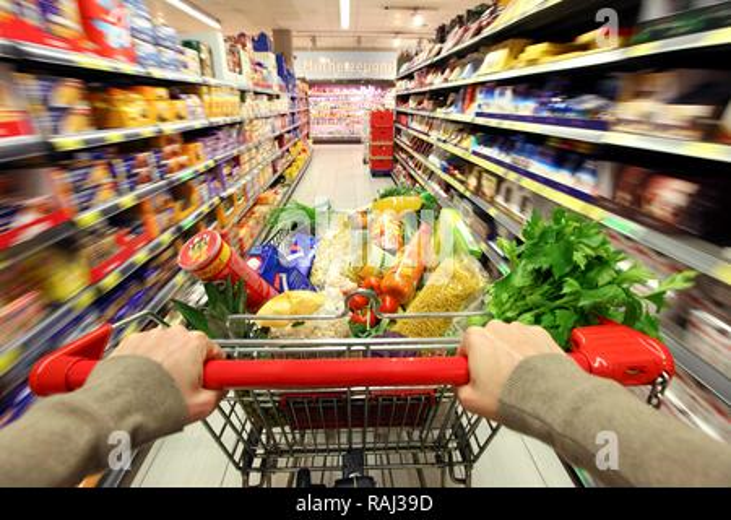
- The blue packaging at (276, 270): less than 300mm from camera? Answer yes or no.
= No.
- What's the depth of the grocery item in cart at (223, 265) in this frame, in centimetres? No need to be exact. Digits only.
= 56
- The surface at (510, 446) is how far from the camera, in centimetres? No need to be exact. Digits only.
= 76
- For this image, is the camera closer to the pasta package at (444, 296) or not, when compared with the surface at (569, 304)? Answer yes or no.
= No.
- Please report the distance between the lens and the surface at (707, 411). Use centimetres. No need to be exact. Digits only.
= 52
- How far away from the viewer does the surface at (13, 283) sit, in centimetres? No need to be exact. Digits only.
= 64
